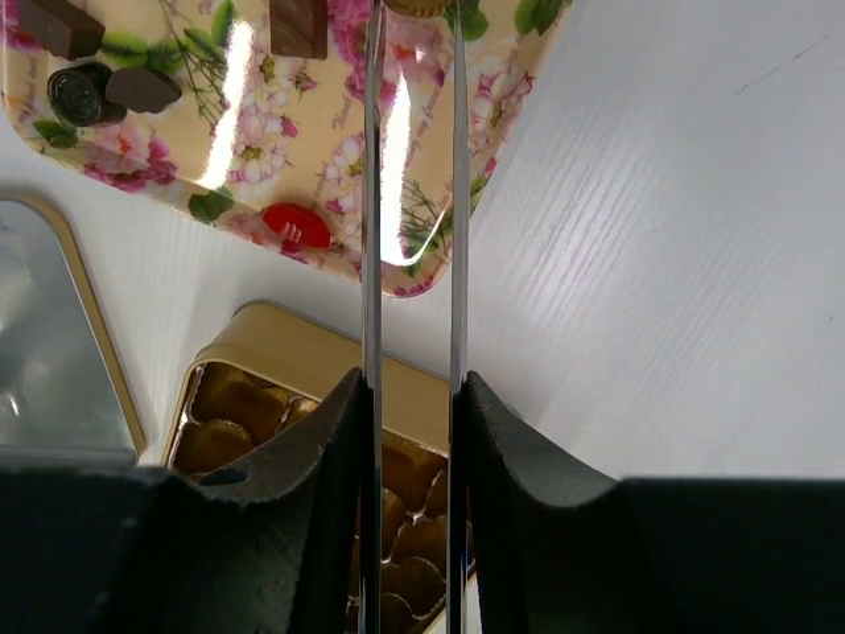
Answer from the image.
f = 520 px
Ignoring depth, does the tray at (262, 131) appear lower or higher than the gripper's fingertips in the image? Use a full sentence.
In the image, the tray at (262, 131) appears higher than the gripper's fingertips.
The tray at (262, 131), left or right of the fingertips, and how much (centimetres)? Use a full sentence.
Compared with the fingertips, the tray at (262, 131) sits off to the side by 7.2 centimetres left.
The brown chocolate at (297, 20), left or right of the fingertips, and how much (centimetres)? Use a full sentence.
Compared with the fingertips, the brown chocolate at (297, 20) sits off to the side by 4.7 centimetres left.
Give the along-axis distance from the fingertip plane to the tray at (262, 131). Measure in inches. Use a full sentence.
The approach-axis offset between the TCP and the tray at (262, 131) is 5.3 inches.
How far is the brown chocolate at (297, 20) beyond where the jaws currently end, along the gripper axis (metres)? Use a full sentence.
For the fingertips to be even with the brown chocolate at (297, 20), the arm must advance 0.135 metres.
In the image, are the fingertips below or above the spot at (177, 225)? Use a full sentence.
The fingertips appear below the spot at (177, 225) in the image.
